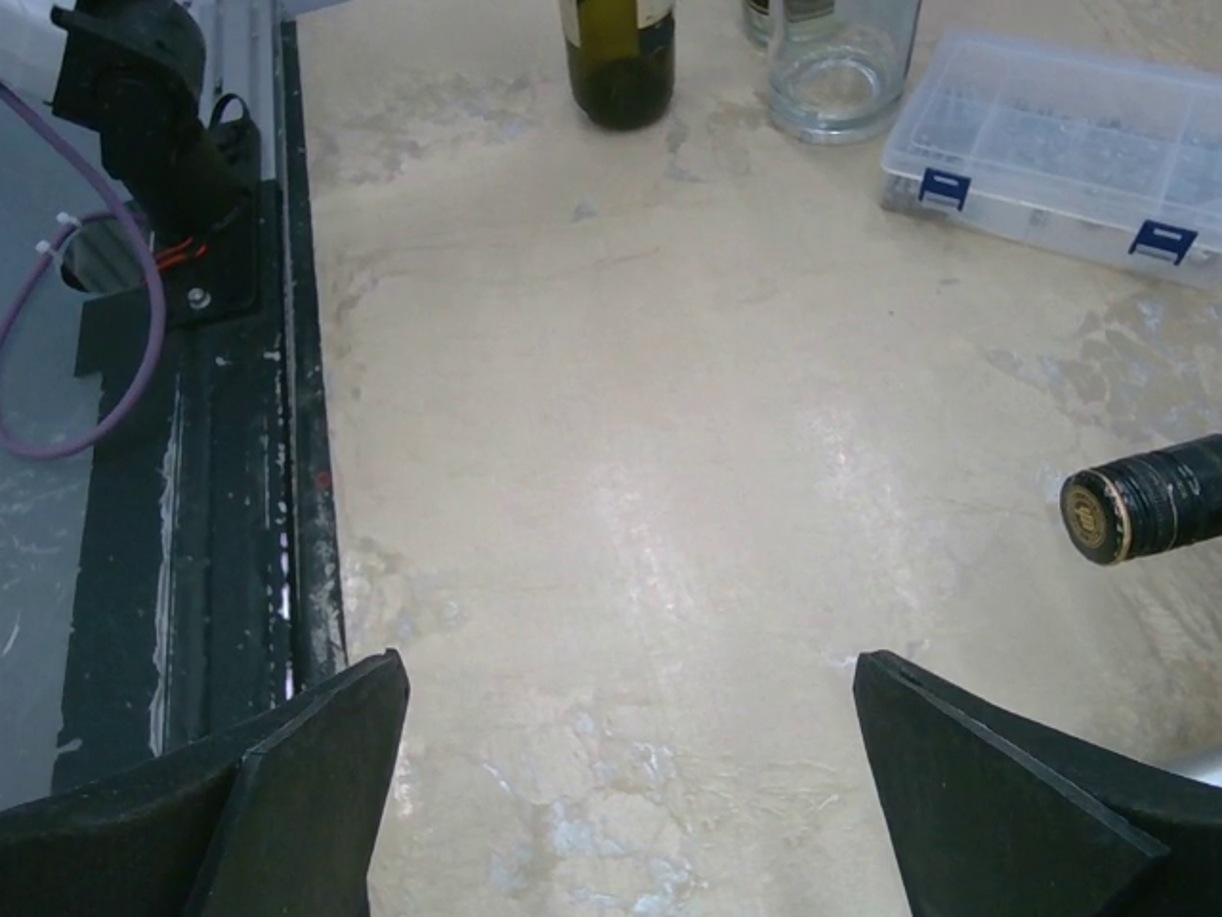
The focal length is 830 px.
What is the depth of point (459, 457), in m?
0.456
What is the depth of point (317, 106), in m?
0.641
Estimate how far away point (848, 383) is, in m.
0.454
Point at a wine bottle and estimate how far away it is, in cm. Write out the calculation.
Position in the image: (619, 109)
Edges: (568, 64), (673, 64)
Span in pixels = 673 - 568 = 105 px
Real span ≈ 7.0 cm
Depth = focal length · real span / span in pixels = 830 · 7.0 / 105 = 55.3 cm
